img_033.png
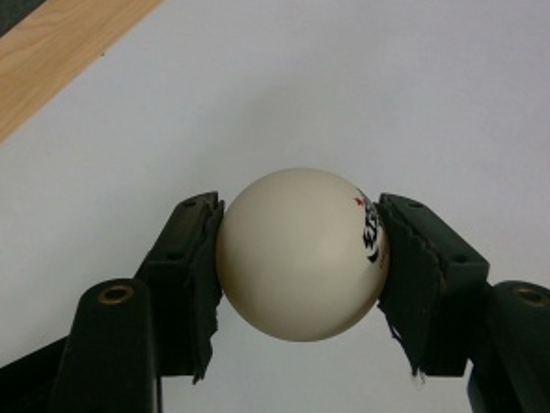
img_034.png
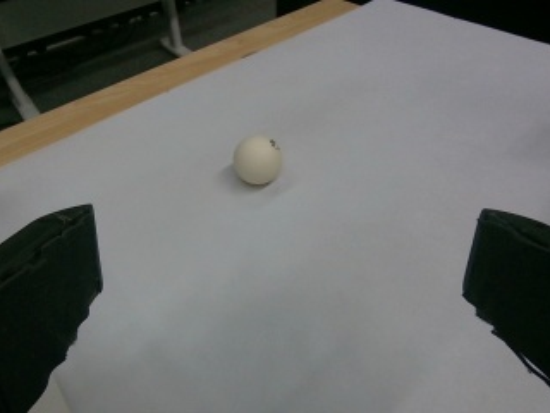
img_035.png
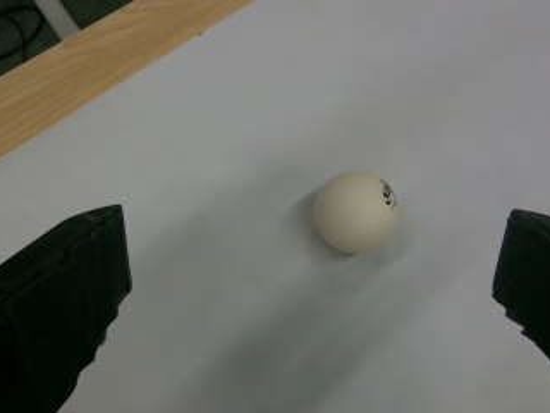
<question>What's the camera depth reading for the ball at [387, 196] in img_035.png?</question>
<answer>6.6 inches</answer>
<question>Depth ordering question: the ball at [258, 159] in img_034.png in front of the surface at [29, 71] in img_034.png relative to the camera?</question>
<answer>Yes</answer>
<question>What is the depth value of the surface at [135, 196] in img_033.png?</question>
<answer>10.8 inches</answer>
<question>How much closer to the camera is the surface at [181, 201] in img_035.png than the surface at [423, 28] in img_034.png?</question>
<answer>12.3 inches</answer>
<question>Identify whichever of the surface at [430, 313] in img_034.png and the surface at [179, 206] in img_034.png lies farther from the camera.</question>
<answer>The surface at [179, 206] in img_034.png</answer>
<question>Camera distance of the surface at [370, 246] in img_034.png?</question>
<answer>10.9 inches</answer>
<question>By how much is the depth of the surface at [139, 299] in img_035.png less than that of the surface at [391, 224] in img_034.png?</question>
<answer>3.8 inches</answer>
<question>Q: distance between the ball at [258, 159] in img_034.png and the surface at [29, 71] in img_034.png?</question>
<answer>80.5 inches</answer>
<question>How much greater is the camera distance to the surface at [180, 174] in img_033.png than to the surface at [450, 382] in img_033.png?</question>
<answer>1.5 inches</answer>
